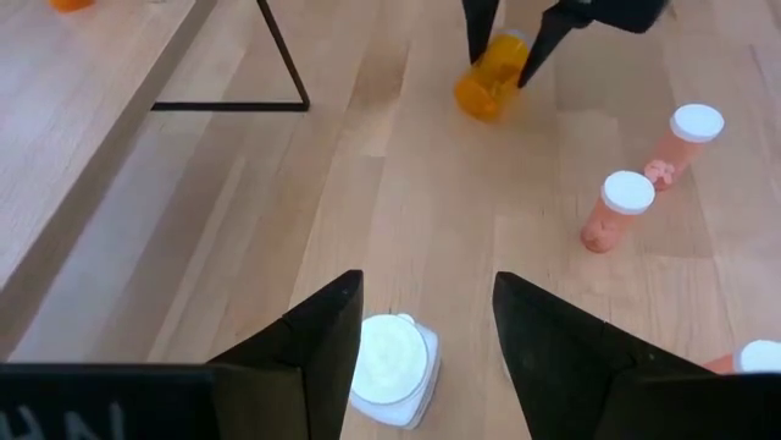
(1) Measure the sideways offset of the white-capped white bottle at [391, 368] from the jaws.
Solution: Left by 12 millimeters.
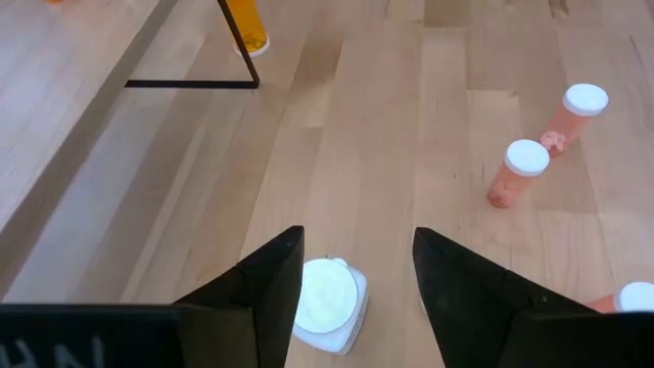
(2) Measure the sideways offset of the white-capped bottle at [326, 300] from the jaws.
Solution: Left by 12 millimeters.
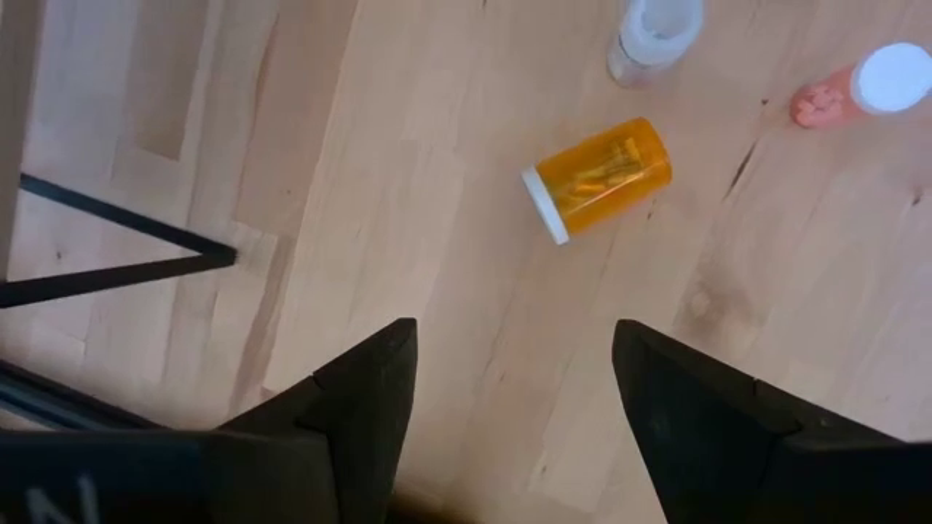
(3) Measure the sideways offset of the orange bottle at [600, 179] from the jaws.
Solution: Right by 55 millimeters.
